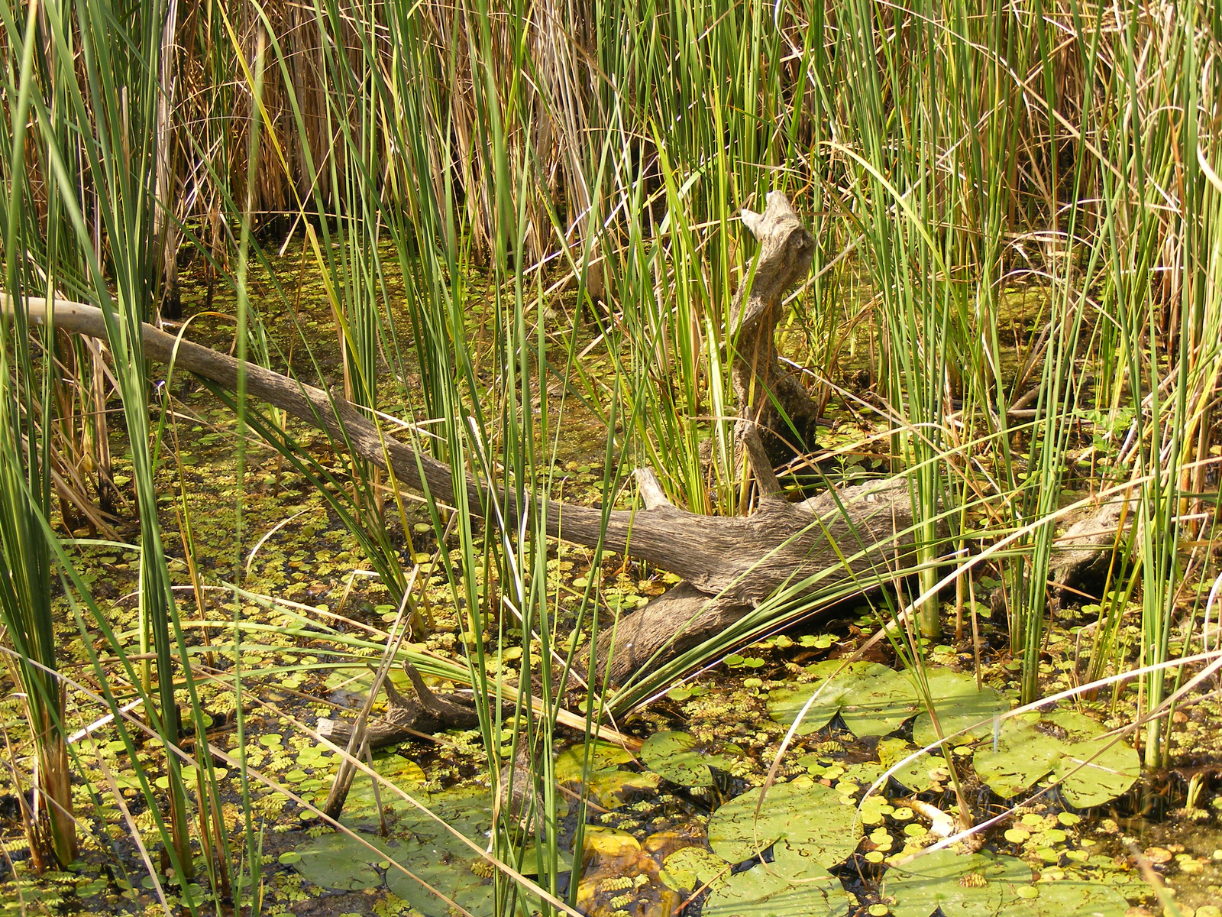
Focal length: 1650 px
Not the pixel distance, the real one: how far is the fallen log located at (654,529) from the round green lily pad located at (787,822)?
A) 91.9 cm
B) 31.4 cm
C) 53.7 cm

C

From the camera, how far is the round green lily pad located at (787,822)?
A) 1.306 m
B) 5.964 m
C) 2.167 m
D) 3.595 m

C

